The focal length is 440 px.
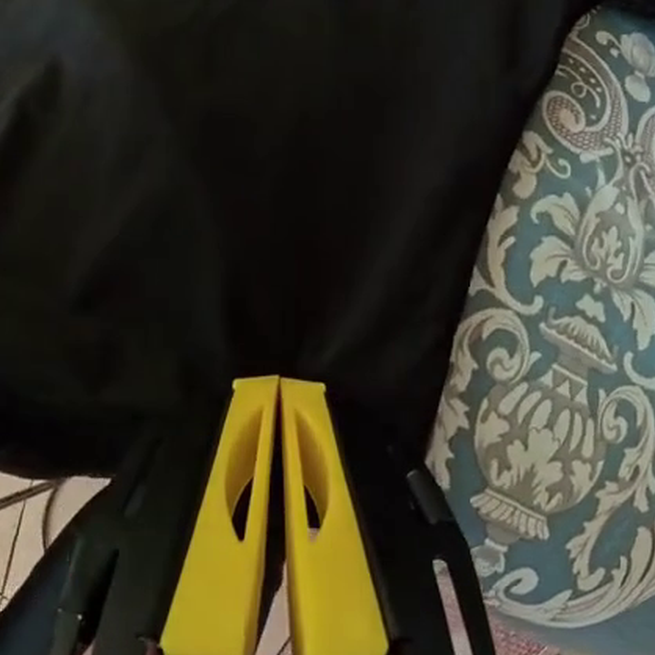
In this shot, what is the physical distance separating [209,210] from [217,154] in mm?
33

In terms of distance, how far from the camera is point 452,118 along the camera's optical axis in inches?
9.19

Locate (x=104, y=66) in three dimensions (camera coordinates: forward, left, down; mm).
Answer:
(242, 138, -177)

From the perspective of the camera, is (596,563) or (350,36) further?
(350,36)

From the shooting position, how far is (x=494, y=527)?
21.4 centimetres

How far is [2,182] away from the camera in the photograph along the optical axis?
0.241 m

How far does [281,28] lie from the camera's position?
0.245 m

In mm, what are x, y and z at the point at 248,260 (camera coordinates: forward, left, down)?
(233, 42, -36)

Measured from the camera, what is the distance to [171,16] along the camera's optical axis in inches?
9.74

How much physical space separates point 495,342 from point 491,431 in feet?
0.155

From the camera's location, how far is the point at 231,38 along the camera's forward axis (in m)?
0.244

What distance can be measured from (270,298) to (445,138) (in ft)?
0.431

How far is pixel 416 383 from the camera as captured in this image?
223 mm

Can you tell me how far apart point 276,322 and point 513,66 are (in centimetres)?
21.2

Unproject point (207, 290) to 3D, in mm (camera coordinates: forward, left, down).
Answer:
(231, 64, -21)

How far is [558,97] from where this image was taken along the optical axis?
0.249 metres

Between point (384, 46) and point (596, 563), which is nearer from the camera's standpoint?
point (596, 563)

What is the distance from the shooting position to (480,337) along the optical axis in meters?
0.230

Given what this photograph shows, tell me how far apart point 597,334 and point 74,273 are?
30.4 cm

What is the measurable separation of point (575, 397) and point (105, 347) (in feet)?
0.878
